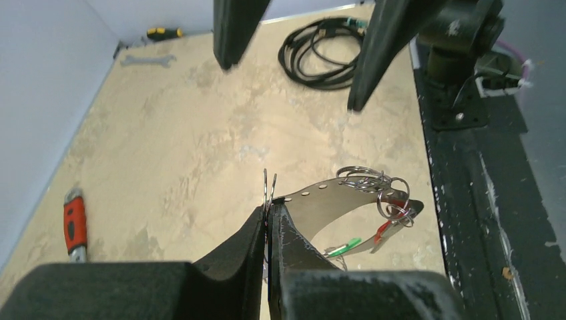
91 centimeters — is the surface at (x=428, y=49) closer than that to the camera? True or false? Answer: True
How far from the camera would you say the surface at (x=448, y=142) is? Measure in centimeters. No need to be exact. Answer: Approximately 40 centimeters
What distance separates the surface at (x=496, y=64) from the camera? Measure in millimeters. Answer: Approximately 431 millimeters
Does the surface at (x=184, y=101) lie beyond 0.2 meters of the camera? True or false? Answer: True
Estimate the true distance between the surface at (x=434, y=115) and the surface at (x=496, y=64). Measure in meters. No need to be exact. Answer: Approximately 0.13 meters
